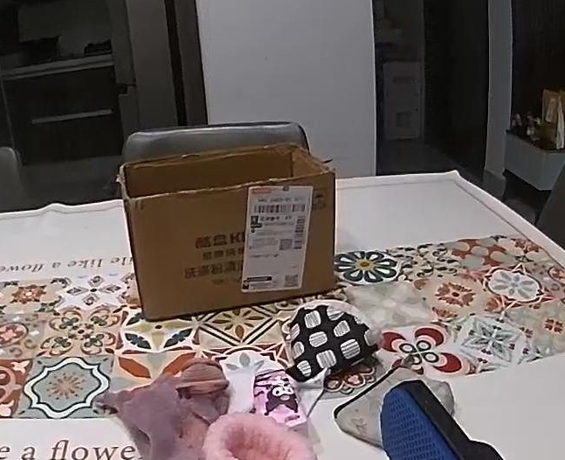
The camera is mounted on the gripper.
Along the viewing direction, how far away is point (x=328, y=31)?
(A) 1.7m
(B) 1.0m
Answer:
A
Where along the depth axis is point (x=51, y=116), counting from the camera?
(A) 1.5m
(B) 5.1m
(C) 3.4m
(D) 2.3m
Answer:
C
Give me the range from the camera to point (x=434, y=266).
(A) 0.4m
(B) 0.7m
(C) 2.7m
(D) 1.4m
Answer:
B
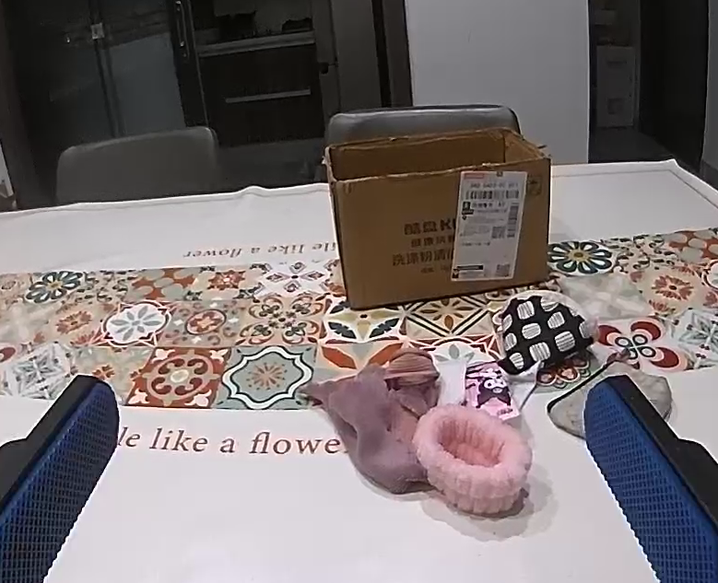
Along the viewing direction, how far away is point (x=609, y=322)?
(A) 0.3m
(B) 0.2m
(C) 0.5m
Answer:
C
Where along the depth axis is point (x=243, y=76), counting from the camera?
(A) 3.5m
(B) 1.9m
Answer:
A
Give me the range from the camera to point (x=327, y=5).
(A) 2.7m
(B) 4.1m
(C) 6.2m
(D) 1.8m
Answer:
D
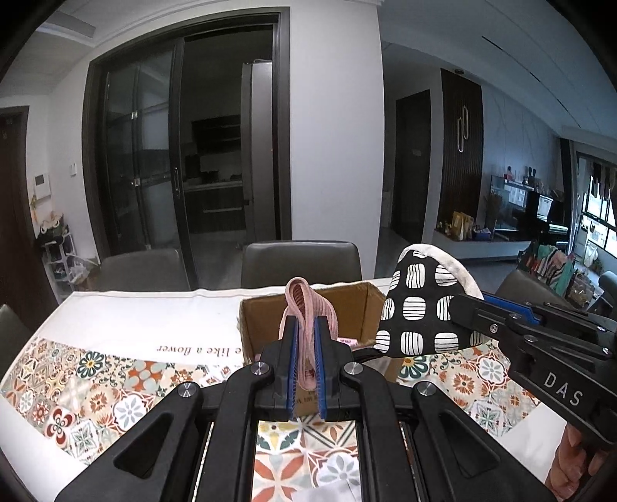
Along the viewing direction, how far away is point (x=175, y=195)?
(A) 2.0m
(B) 1.3m
Answer:
B
Where along the depth axis is point (x=441, y=358), counting from the camera?
(A) 0.2m
(B) 0.7m
(C) 0.4m
Answer:
C
